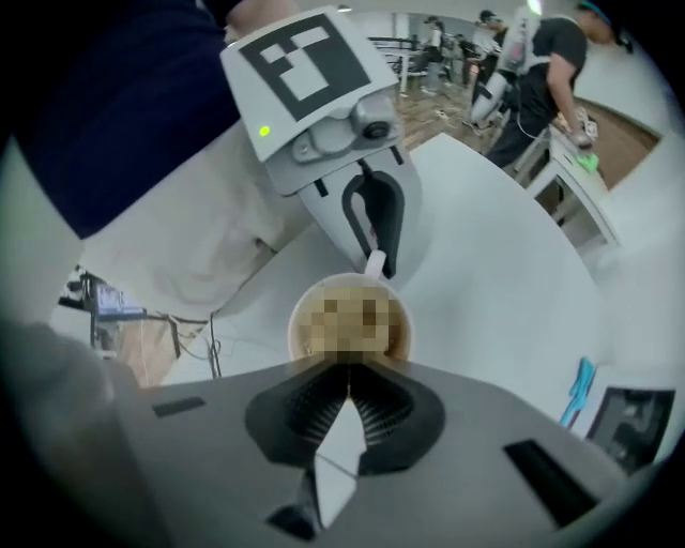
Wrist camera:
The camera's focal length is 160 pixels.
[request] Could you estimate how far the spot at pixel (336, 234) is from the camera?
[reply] approx. 12.0 centimeters
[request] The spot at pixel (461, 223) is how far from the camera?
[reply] approx. 21.1 centimeters
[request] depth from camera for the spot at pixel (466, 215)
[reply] approx. 21.4 centimeters
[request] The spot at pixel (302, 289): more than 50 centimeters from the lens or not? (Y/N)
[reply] N
